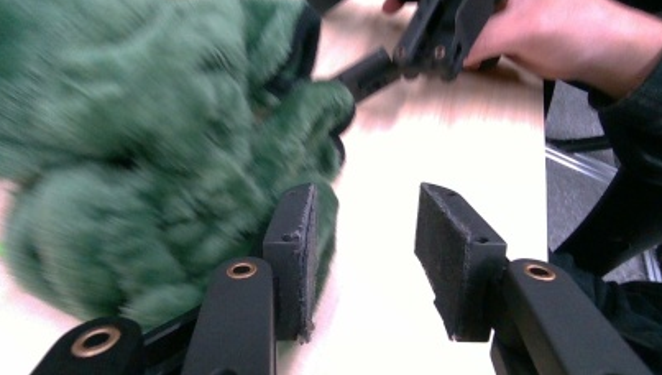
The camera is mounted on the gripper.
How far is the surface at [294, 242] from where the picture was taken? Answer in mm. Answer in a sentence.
Seen from the camera, the surface at [294, 242] lies at a depth of 75 millimeters.

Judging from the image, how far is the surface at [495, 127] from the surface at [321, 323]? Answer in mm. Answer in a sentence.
The actual distance between the surface at [495, 127] and the surface at [321, 323] is close to 185 millimeters.

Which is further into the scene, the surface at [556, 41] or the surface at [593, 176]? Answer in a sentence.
Comparing how far the surface at [556, 41] and the surface at [593, 176] are from the camera, the farther is the surface at [593, 176].

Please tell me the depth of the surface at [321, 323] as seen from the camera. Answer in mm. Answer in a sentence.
From where the picture was taken, the surface at [321, 323] is about 153 millimeters away.

